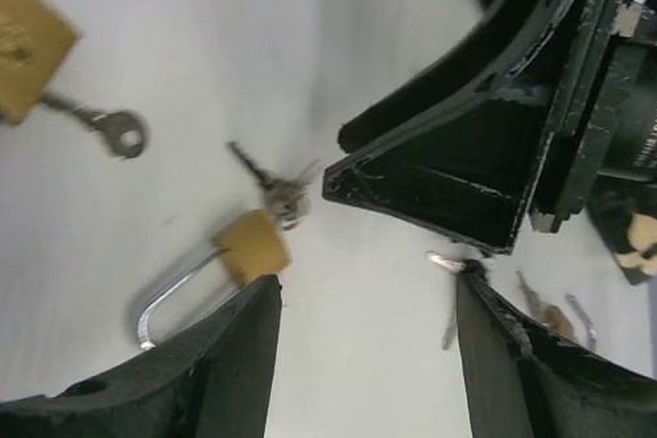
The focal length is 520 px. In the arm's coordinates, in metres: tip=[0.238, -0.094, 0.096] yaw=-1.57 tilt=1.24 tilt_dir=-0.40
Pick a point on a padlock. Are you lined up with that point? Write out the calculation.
Padlock: pixel (248, 247)
Going straight down, the gripper lands at: (193, 291)
Offset right in the picture ~ 0.018 m
Offset up in the picture ~ 0.019 m
Picture right, in the arm's axes = (cos(yaw), sin(yaw)) = (cos(-1.57), sin(-1.57)) = (0.001, -1.000)
Picture up, in the arm's axes = (-sin(yaw), cos(yaw)) = (1.000, 0.001)
Move = offset right * picture right + offset up * picture up = 0.018 * (0.001, -1.000) + 0.019 * (1.000, 0.001) = (0.019, -0.018) m
Goal = tip + move = (0.238, -0.094) + (0.019, -0.018) = (0.257, -0.112) m
Distance to move = sqrt(0.019**2 + (-0.018)**2) = 0.026 m
Lined up (within 0.02 m)? 0.026 >= 0.02, so no
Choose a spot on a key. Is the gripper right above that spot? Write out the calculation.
Key: pixel (122, 128)
Going straight down, the gripper lands at: (193, 291)
Offset right in the picture ~ -0.034 m
Offset up in the picture ~ 0.061 m
Picture right, in the arm's axes = (cos(yaw), sin(yaw)) = (cos(-1.57), sin(-1.57)) = (0.001, -1.000)
Picture up, in the arm's axes = (-sin(yaw), cos(yaw)) = (1.000, 0.001)
Move = offset right * picture right + offset up * picture up = -0.034 * (0.001, -1.000) + 0.061 * (1.000, 0.001) = (0.061, 0.034) m
Goal = tip + move = (0.238, -0.094) + (0.061, 0.034) = (0.299, -0.060) m
Distance to move = sqrt(0.061**2 + 0.034**2) = 0.070 m
Lined up (within 0.02 m)? 0.070 >= 0.02, so no
